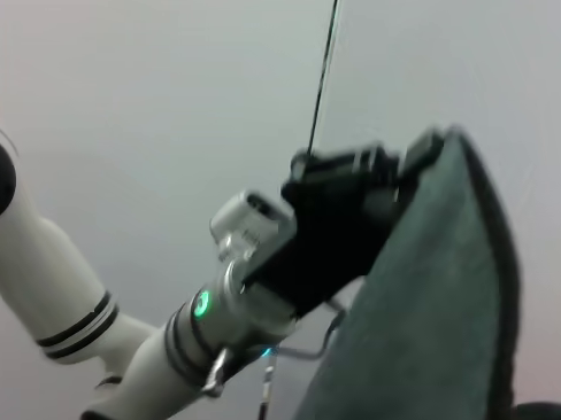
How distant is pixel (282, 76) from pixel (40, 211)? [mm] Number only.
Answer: 266
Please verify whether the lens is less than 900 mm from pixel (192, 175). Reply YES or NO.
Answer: YES
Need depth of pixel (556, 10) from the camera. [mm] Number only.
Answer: 746
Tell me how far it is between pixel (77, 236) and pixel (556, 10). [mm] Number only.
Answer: 551
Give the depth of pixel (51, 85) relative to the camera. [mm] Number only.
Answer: 672
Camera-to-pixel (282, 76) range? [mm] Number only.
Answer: 707
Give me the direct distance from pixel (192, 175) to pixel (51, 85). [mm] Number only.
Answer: 152
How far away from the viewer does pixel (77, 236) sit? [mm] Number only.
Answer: 673
